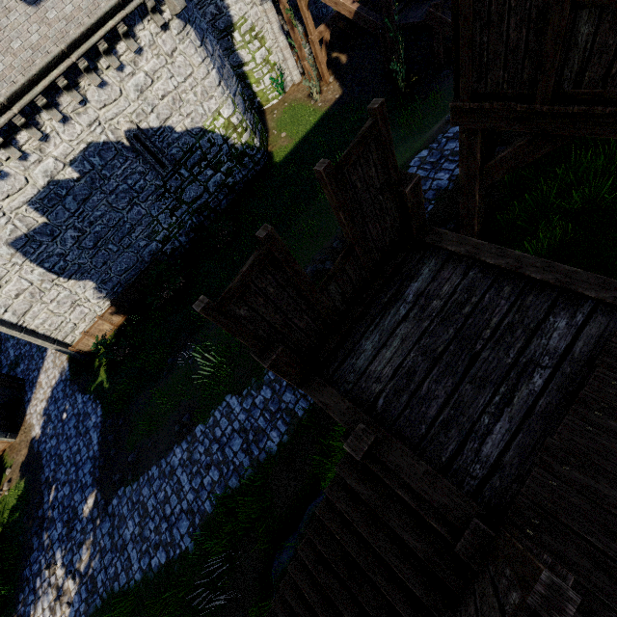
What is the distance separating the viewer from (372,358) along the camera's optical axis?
4438 mm

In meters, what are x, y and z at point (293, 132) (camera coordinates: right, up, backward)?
(-0.89, 10.53, -18.47)

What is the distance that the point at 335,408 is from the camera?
4.20 metres

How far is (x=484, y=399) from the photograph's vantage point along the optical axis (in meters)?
3.63

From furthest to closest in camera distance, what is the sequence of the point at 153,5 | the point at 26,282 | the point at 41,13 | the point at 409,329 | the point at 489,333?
the point at 26,282 → the point at 153,5 → the point at 41,13 → the point at 409,329 → the point at 489,333

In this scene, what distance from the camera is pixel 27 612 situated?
10344 millimetres

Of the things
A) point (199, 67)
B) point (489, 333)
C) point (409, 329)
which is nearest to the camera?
point (489, 333)

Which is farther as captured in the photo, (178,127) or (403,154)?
(178,127)

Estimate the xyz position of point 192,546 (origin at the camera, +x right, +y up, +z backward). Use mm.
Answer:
(-3233, -6614, -8586)

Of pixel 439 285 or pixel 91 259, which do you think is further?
pixel 91 259

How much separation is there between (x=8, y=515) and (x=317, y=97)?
25.4m

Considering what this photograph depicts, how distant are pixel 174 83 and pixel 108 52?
8.26 ft

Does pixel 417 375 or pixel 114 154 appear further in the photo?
pixel 114 154

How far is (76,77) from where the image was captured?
11375 mm

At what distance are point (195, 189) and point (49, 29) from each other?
23.3 ft

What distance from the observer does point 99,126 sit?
1241cm

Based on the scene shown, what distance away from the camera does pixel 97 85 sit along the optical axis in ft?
38.4

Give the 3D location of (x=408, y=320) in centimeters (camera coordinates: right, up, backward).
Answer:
(145, -18, -448)

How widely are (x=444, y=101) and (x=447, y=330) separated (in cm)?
1243

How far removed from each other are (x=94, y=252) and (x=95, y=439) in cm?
821

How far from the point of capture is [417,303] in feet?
14.9

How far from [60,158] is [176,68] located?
6.15 m

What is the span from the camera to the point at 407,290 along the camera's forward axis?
15.5 feet
